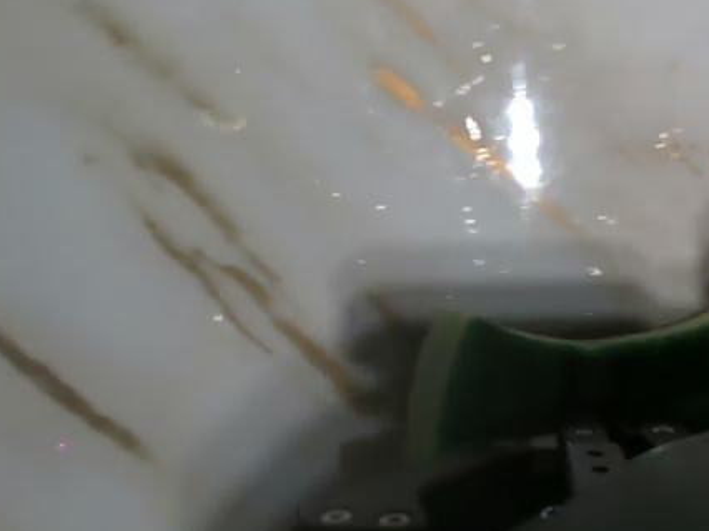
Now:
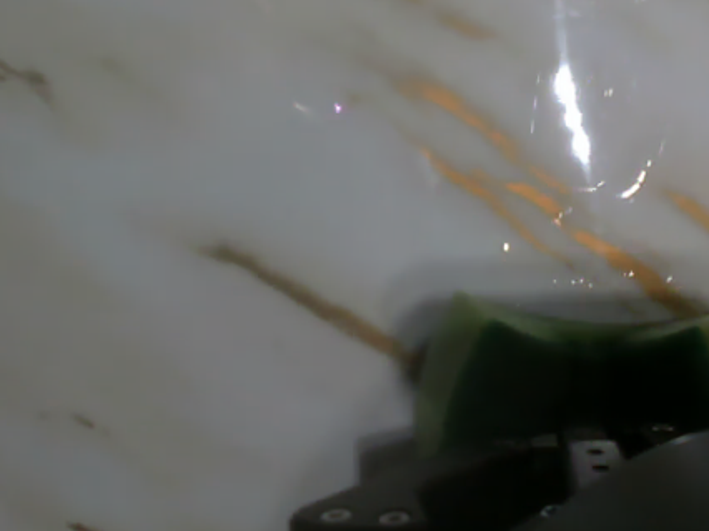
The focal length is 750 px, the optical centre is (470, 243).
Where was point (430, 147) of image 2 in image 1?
[156, 219]
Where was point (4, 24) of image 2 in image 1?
out of view
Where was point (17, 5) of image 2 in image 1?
out of view
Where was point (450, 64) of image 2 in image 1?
[187, 144]
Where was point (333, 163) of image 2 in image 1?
[58, 220]
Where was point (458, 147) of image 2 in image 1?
[183, 223]
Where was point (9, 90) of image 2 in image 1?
out of view
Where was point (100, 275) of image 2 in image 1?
out of view
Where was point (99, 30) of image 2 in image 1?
out of view
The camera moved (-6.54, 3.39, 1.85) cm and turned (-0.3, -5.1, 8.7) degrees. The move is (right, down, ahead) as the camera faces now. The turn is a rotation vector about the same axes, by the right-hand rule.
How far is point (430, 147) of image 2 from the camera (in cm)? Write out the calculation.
Match in image 1: (156, 219)
Lens distortion: small
With the camera's turn undone = (156, 219) rotated by (0.3, 5.1, -8.7) degrees = (231, 257)
Shift in x = 231 - 430 = -199 px
Pixels from centre = 231 - 470 = -239 px
Depth = (focal length * move right - pixels from centre * move ahead) / shift = (750 * (-6.54) - (-239) * 1.85) / (-199) = (-4905 - (-442.15)) / (-199) = -4462.85 / (-199) = 22.4 cm
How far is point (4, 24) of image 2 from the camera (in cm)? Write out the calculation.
Match in image 1: out of view, so can't triangulate
Depth ≈ 23.2 cm
